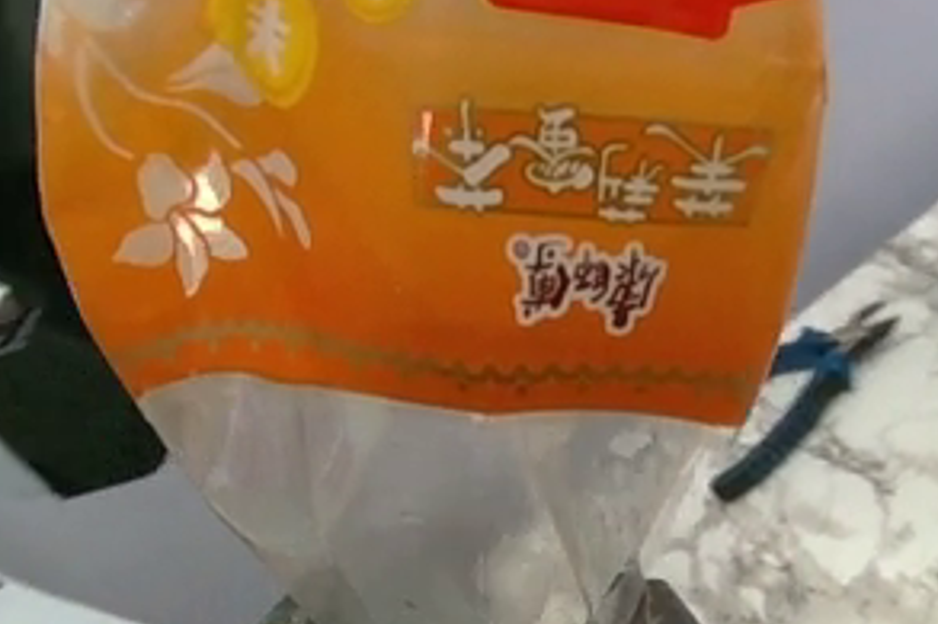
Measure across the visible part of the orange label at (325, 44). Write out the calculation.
Actual size: about 6.1 cm
Endpoints: (43, 44), (821, 44)
Apparent size = 821 - 43 = 778 px
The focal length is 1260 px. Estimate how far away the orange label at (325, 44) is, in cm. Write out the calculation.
Depth = focal length * actual size / apparent size = 1260 * 6.1 / 778 = 9.9 cm
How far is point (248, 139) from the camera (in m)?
0.095
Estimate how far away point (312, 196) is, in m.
0.095
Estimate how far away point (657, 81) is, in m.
0.092
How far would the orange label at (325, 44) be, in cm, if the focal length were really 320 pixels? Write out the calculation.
Depth = focal length * actual size / apparent size = 320 * 6.1 / 778 = 2.5 cm
